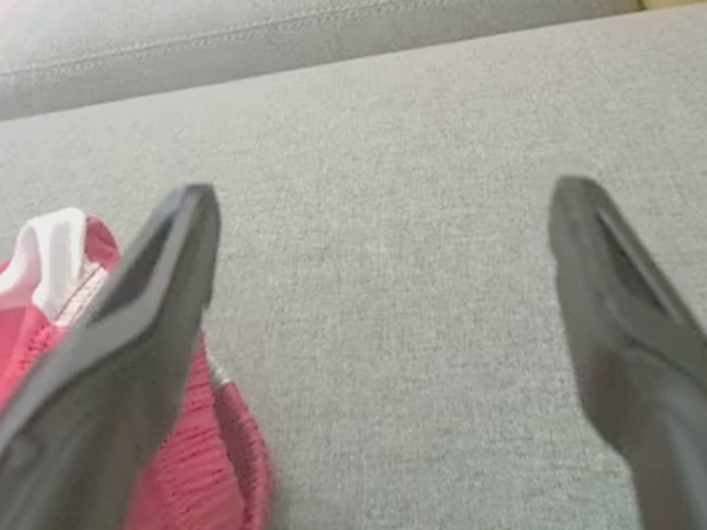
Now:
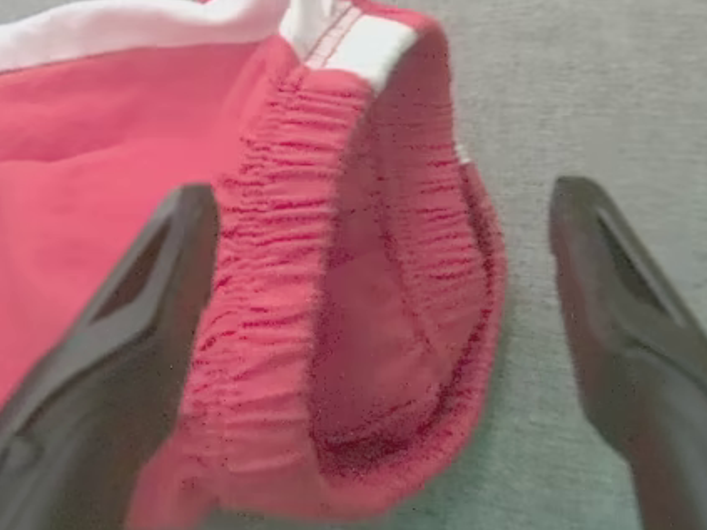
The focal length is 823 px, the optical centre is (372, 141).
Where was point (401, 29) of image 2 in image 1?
hidden
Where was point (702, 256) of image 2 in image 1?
[444, 431]
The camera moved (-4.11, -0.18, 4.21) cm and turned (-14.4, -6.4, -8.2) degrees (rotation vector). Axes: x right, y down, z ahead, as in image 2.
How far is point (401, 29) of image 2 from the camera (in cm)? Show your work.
Same point in image 1: hidden, so can't triangulate
Depth by eye ~ 16.4 cm
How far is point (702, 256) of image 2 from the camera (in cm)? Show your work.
Same point in image 1: (444, 431)
Lens distortion: small
Without the rotation = (444, 431) rotated by (14.4, 6.4, 8.2) degrees = (505, 229)
Parallax in x = 505 - 702 = -197 px
Pixels from centre = 505 - 372 = 133 px
Depth = (focal length * move right - pixels from centre * move ahead) / parallax = (823 * (-4.11) - 133 * 4.21) / (-197) = (-3382.53 - 559.93) / (-197) = -3942.46 / (-197) = 20.0 cm
